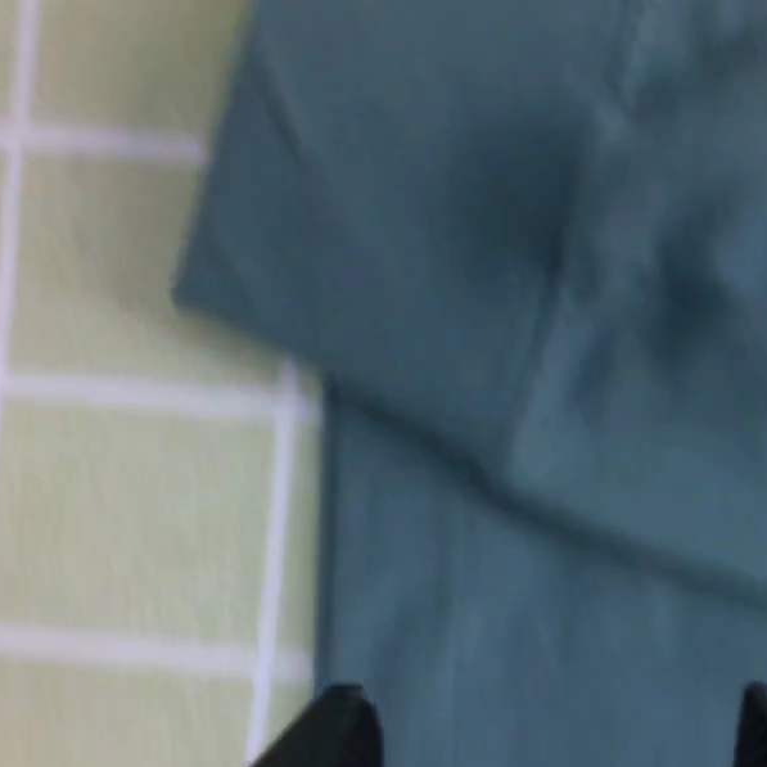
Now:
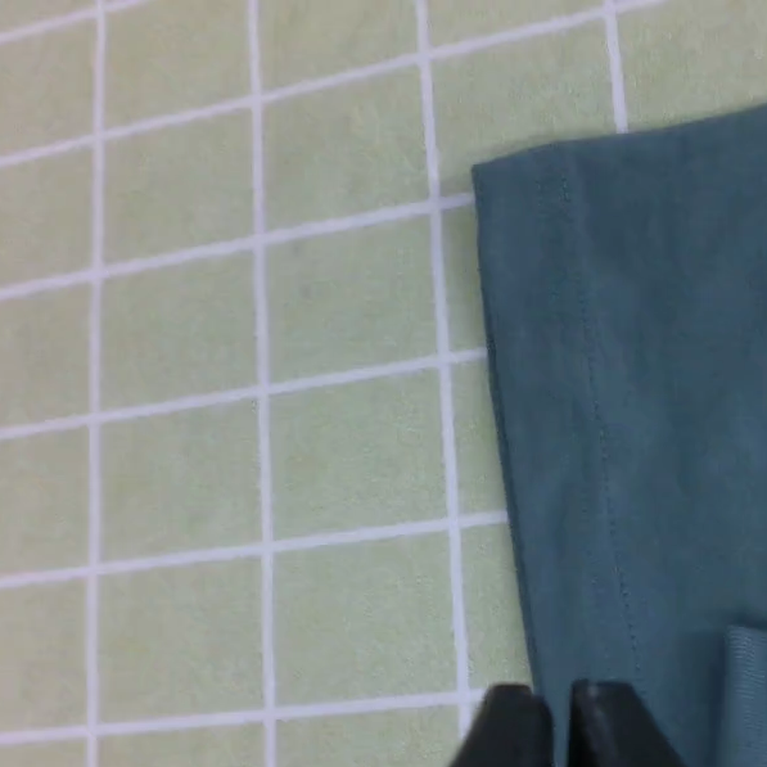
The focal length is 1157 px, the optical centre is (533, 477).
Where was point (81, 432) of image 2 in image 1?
out of view
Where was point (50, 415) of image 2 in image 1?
out of view
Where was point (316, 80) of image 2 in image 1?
out of view
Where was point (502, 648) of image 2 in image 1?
out of view
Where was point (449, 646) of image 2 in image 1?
out of view
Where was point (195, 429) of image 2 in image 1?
out of view
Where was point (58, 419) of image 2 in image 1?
out of view
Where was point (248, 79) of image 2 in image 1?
out of view
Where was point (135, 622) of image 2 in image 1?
out of view
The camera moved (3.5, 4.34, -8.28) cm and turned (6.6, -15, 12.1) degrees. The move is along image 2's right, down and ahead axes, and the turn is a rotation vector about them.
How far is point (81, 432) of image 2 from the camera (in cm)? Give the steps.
Match in image 1: out of view, so can't triangulate
Depth by eye: about 30.9 cm
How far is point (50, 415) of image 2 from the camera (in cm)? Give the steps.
Match in image 1: out of view, so can't triangulate
Depth by eye: about 31.3 cm
